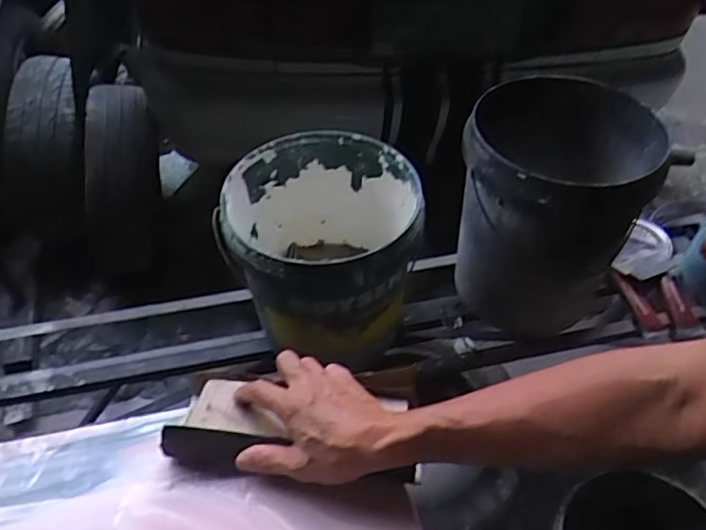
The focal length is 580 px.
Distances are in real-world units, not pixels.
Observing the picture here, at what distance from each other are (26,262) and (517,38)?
141.1 cm

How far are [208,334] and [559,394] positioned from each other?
1.306 m

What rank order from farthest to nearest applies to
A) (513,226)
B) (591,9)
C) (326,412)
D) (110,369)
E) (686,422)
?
(591,9) > (110,369) > (513,226) > (326,412) > (686,422)

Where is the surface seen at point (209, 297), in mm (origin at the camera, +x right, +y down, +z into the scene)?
(-277, 63, 1111)

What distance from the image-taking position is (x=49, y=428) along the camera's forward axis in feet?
4.920

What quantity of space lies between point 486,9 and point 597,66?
323 mm

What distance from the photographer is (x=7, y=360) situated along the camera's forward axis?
60.96 inches

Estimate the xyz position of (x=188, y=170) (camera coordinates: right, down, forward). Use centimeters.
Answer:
(-55.8, -32.0, 195.4)

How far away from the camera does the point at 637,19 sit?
51.30 inches

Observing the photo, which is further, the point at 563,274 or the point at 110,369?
the point at 110,369

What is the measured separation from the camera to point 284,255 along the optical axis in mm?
1055

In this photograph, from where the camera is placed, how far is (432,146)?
1364 millimetres

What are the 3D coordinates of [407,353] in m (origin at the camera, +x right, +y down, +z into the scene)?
(0.123, 0.200, 1.301)

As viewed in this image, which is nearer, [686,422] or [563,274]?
[686,422]

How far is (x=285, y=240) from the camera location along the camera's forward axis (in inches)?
40.99

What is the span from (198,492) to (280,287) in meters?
0.338

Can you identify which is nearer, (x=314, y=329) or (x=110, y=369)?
(x=314, y=329)

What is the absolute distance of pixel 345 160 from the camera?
939 millimetres

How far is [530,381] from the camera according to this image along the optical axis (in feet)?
1.466

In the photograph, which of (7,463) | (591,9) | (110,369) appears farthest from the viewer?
(591,9)

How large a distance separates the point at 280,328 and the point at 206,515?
403 mm

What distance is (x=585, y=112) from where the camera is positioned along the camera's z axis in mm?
899

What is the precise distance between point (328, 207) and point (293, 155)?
0.123 m
